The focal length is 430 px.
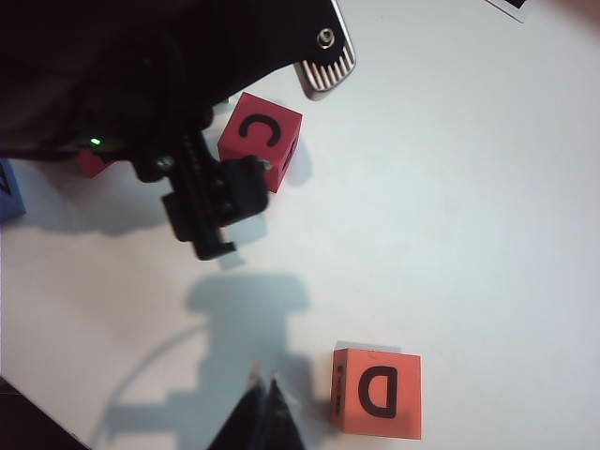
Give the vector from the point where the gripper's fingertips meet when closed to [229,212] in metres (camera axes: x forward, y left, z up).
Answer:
(0.110, 0.028, 0.043)

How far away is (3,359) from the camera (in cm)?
30.1

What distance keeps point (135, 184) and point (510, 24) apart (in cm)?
41.3

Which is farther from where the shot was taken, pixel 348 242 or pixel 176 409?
pixel 348 242

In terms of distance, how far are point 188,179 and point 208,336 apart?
16.1cm

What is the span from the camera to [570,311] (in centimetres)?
36.3

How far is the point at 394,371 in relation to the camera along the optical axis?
282 mm

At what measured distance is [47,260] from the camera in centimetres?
32.6

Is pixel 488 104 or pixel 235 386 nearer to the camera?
pixel 235 386

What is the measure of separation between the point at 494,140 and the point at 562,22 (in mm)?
183

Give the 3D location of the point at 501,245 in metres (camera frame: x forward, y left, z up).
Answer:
(0.375, -0.171, -0.019)

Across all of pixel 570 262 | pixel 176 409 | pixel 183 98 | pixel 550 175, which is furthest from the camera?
pixel 550 175

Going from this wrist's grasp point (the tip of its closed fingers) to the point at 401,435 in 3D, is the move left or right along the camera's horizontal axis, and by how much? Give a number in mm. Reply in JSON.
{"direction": "right", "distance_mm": 70}

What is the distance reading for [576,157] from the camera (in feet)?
1.35

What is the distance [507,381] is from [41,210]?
39.1cm

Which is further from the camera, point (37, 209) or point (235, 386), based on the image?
point (37, 209)

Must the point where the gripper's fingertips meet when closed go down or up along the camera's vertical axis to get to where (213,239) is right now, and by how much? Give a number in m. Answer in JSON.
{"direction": "up", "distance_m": 0.029}

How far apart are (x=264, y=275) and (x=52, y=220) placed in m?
0.17

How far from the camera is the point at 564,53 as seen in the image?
0.45 m

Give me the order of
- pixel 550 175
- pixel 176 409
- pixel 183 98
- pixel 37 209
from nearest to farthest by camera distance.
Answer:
1. pixel 183 98
2. pixel 176 409
3. pixel 37 209
4. pixel 550 175

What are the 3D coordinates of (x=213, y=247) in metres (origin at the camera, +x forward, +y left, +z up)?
(0.206, 0.045, -0.012)

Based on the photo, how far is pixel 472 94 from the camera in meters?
0.42

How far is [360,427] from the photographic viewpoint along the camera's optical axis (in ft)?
0.88

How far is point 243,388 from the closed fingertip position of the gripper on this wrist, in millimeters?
237

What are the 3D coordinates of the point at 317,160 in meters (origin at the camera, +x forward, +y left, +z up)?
(0.380, -0.011, 0.056)

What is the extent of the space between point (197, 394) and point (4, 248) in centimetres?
18.4

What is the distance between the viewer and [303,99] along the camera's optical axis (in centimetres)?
39.7
